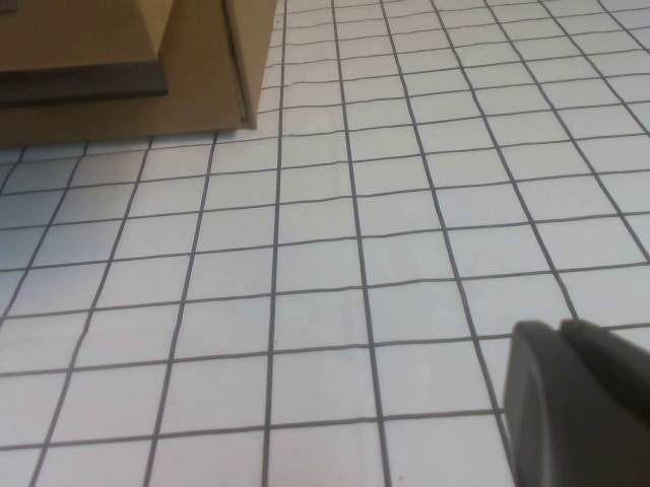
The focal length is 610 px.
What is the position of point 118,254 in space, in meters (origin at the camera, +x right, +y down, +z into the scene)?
(-0.116, 0.002, 0.360)

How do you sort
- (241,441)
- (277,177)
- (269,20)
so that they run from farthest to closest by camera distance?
(269,20) → (277,177) → (241,441)

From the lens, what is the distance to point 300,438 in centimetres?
25.7

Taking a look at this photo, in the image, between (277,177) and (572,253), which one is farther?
(277,177)

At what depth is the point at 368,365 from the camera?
28.2 centimetres

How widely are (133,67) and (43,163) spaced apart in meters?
0.096

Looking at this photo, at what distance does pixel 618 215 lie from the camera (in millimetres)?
349

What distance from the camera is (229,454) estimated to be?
0.254 meters

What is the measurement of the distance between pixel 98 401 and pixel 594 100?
0.386 m

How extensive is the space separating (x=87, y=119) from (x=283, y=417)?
0.970ft

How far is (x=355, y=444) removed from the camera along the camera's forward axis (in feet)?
0.828

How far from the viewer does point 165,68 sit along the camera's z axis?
430 millimetres

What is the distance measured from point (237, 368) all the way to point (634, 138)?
0.301 metres

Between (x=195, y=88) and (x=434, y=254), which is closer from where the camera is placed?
(x=434, y=254)

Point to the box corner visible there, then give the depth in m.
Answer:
[202,71], 0.432 m

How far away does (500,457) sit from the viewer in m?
0.243

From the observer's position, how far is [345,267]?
1.098 ft

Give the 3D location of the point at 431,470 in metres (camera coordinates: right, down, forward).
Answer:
(0.045, 0.086, 0.241)
